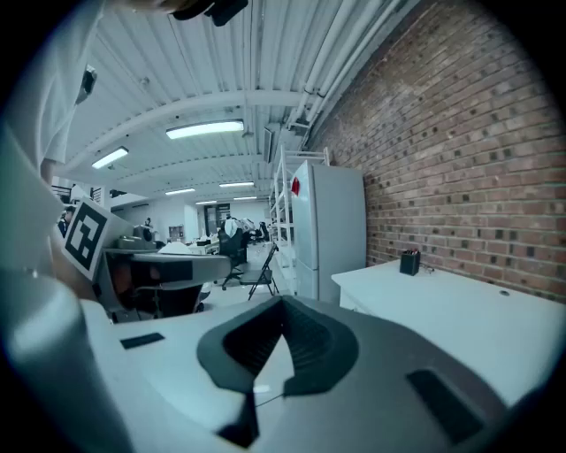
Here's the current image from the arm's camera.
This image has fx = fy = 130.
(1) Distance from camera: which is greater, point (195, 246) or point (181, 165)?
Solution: Point (181, 165), it's more distant.
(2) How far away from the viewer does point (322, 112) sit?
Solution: Depth: 1.57 m.
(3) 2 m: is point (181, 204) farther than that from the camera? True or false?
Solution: true
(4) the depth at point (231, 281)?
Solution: Its depth is about 2.32 m.
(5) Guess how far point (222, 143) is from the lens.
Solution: Approximately 2.48 m.
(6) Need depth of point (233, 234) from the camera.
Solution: 2.45 m or so.
